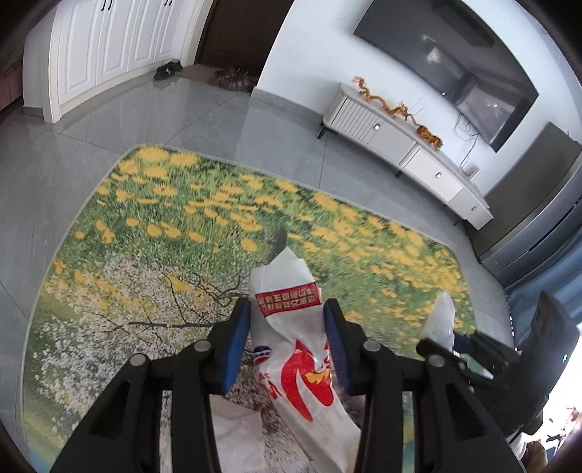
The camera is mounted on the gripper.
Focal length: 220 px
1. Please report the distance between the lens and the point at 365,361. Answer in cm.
7.4 cm
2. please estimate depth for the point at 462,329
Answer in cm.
25.7 cm
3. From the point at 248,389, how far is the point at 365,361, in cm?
10.3 cm
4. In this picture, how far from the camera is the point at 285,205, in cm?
25.2 cm
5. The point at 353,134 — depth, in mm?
1336 mm
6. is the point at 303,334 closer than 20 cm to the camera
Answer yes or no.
yes
